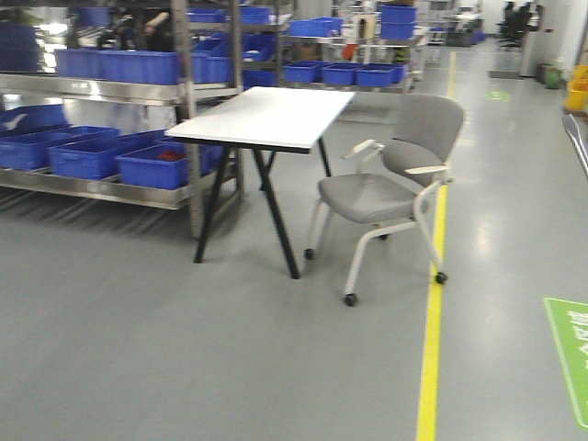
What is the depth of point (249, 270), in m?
2.331
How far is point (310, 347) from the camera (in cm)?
185.4
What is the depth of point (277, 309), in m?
2.064
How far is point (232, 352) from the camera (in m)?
1.850
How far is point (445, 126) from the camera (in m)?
2.225
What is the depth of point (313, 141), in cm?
197.5
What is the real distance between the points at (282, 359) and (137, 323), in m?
0.696
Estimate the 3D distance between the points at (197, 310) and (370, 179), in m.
1.070
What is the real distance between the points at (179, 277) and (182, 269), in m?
0.047
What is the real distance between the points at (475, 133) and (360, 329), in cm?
100.9
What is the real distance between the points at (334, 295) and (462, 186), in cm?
77.6
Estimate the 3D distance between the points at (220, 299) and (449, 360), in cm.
106.0
